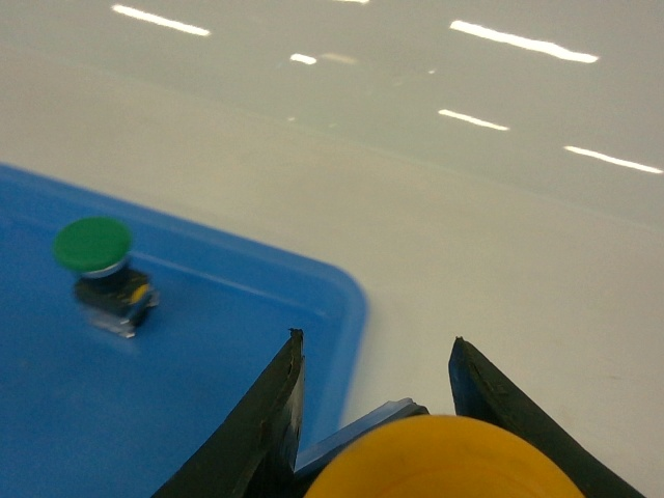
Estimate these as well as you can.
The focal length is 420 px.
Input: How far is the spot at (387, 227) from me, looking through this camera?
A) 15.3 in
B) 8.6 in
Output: A
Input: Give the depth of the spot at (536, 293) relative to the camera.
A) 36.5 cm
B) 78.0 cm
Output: A
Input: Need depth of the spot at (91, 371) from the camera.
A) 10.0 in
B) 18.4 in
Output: A
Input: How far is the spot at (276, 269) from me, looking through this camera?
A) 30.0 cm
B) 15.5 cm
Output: A
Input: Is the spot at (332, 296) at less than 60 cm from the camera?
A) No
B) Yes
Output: B
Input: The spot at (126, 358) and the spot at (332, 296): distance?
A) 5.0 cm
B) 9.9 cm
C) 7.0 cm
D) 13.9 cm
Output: D
